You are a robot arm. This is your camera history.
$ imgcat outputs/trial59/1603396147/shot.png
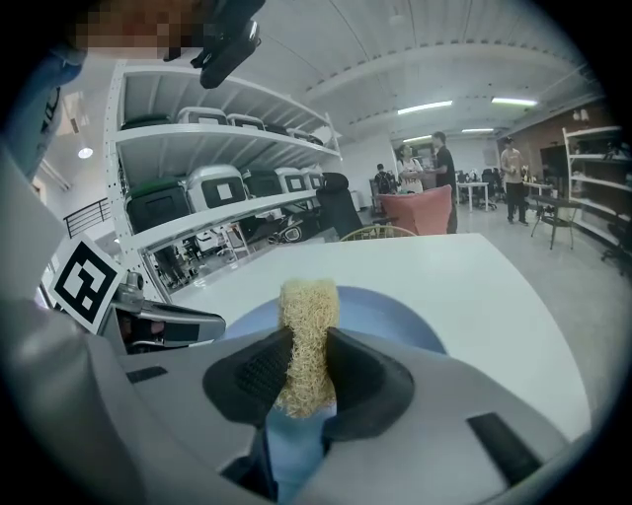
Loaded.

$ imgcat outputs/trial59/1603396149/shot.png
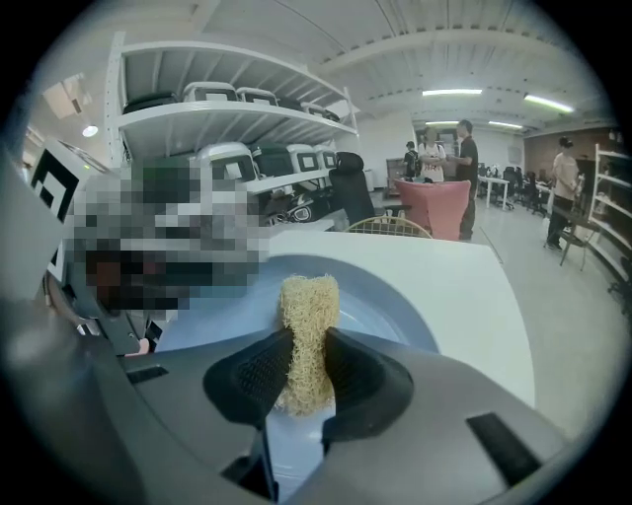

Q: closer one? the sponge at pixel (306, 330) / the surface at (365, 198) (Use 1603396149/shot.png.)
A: The sponge at pixel (306, 330).
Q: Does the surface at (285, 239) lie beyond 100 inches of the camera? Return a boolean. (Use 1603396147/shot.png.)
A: False
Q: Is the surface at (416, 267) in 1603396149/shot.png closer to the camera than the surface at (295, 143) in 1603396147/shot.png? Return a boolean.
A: True
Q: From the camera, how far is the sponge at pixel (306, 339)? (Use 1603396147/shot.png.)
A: 3.9 inches.
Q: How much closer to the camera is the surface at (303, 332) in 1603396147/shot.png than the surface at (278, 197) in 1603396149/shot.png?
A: 59.4 inches.
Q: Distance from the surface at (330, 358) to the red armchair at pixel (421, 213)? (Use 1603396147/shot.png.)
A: 55.8 inches.
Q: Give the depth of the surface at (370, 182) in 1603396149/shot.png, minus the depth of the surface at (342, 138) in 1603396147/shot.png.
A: 24.1 inches.
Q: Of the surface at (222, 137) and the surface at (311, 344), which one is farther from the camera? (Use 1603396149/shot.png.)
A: The surface at (222, 137).
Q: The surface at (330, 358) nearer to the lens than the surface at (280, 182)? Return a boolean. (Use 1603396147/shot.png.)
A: True
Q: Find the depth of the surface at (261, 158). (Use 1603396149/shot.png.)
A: 29.6 inches.
